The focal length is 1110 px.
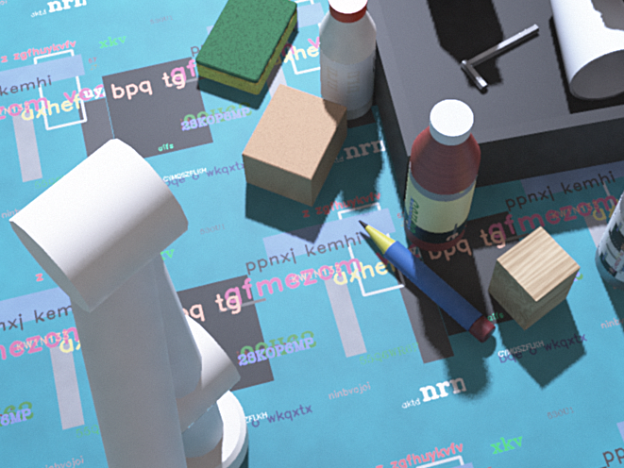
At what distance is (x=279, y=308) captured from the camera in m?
0.896

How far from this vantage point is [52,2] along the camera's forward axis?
1.040 meters

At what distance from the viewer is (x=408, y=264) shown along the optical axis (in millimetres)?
892

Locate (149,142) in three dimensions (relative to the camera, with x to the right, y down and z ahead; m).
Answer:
(-0.141, -0.079, 0.969)

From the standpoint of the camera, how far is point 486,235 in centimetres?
92.1

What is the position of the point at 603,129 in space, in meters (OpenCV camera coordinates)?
(0.236, -0.085, 0.894)

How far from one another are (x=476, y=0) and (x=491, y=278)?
29.4 cm

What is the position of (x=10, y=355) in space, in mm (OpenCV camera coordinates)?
(-238, 96, 883)

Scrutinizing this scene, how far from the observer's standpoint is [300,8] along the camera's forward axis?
103.1cm

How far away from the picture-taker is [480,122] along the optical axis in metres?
0.967

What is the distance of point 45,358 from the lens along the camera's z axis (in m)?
0.881

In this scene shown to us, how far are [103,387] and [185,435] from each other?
0.179 meters

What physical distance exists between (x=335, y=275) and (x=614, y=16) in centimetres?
32.1

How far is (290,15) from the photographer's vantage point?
0.998 metres

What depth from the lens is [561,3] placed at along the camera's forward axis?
0.959 metres
